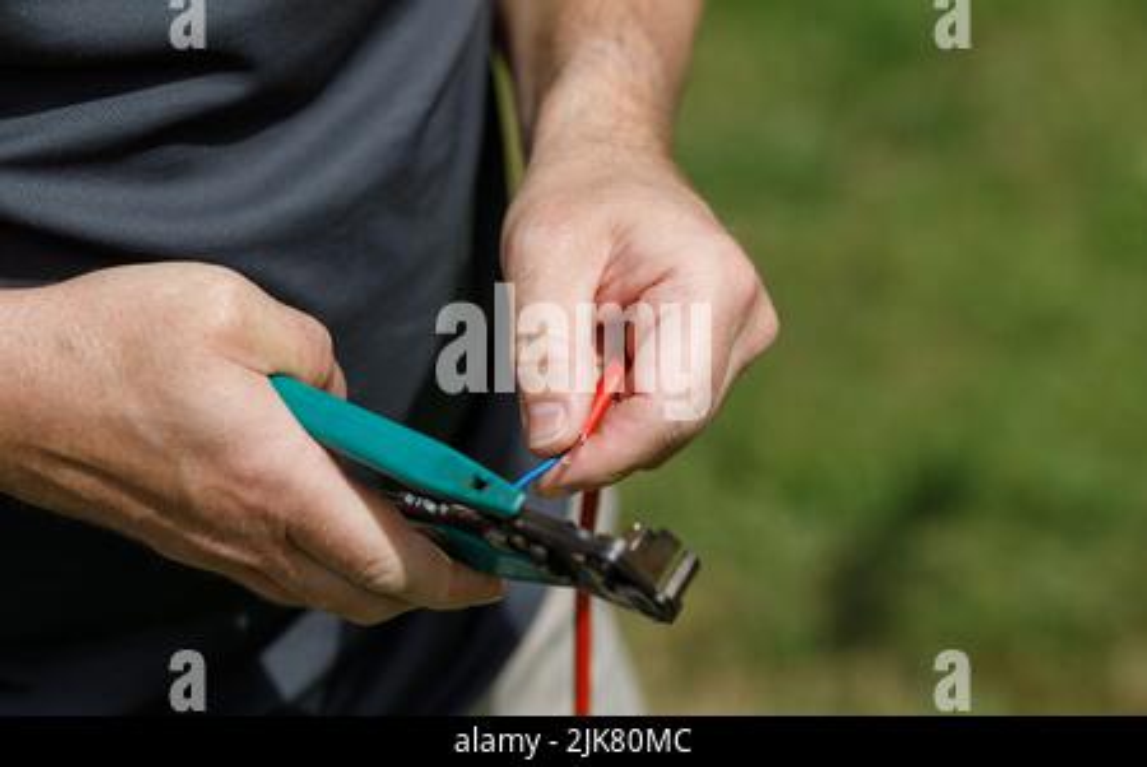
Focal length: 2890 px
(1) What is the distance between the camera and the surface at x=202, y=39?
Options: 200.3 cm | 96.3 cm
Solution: 96.3 cm
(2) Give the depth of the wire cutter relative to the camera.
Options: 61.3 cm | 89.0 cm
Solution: 89.0 cm
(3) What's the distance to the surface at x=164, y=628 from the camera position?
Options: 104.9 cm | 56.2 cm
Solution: 104.9 cm
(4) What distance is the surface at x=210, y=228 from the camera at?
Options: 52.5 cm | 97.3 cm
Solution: 97.3 cm
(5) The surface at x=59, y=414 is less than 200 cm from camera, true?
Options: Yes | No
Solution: Yes
